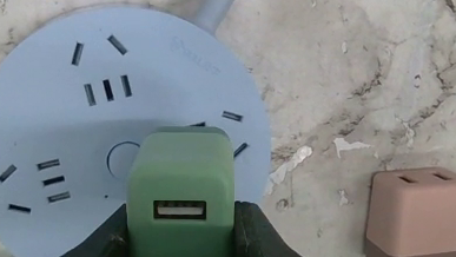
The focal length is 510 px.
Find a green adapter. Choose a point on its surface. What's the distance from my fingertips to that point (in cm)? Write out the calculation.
Where the fingertips would meet: at (185, 214), depth ≈ 14.9 cm
Green adapter: at (179, 188), depth ≈ 12.1 cm
Forward = object depth - fingertip depth = 12.1 - 14.9 = -2.8 cm
Right of the fingertips ≈ 0.0 cm
Down from the fingertips ≈ -1.0 cm
Total distance = √(forward² + right² + down²) = √((-2.8)² + 0.0² + (-1.0)²) = 3.0 cm
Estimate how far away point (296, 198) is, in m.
0.24
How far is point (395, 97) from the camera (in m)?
0.23
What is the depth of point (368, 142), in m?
0.23
